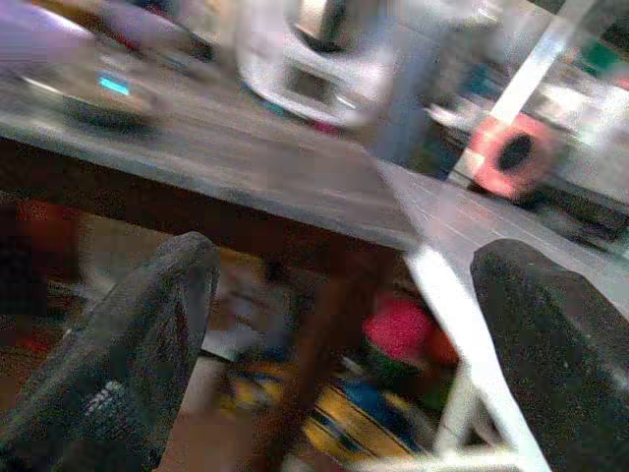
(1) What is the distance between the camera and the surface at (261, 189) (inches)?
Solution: 16.3 inches
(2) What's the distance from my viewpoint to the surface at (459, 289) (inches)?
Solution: 14.8 inches
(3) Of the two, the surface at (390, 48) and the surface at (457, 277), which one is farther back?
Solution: The surface at (390, 48)
